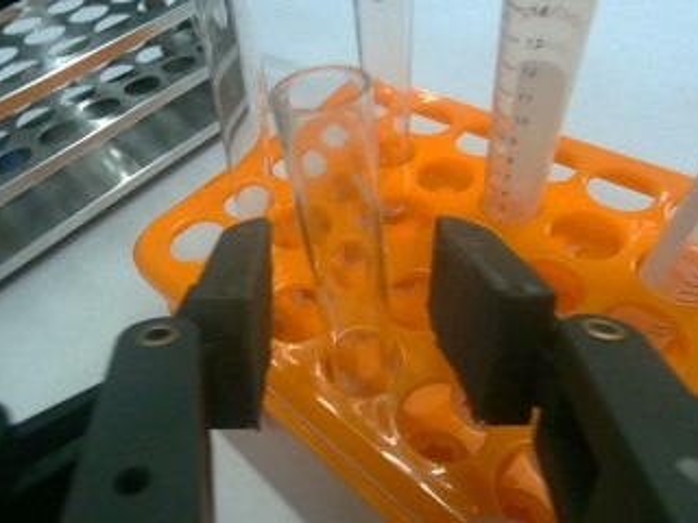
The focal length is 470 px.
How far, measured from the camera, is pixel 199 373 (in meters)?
0.063

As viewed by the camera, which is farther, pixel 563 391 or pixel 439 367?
pixel 439 367

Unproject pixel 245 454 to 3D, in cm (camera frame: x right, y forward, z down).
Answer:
(-3.3, 14.9, 6.2)

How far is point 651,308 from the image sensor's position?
117 millimetres

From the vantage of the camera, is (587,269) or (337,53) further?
(337,53)

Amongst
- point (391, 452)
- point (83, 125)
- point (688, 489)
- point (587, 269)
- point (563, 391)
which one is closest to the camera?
point (688, 489)

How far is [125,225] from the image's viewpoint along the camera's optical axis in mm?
223

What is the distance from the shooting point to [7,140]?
0.204 meters

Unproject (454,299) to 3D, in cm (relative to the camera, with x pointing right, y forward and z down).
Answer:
(1.9, 9.0, 0.7)

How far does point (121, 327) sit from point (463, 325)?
150 millimetres

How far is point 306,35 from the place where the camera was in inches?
13.20

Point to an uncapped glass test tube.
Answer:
(337, 219)

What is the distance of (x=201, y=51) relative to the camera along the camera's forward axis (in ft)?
0.800

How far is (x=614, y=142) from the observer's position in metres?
0.230

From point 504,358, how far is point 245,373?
4.1 cm

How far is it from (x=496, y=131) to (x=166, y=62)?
186mm

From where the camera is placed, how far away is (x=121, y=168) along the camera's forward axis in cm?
22.8
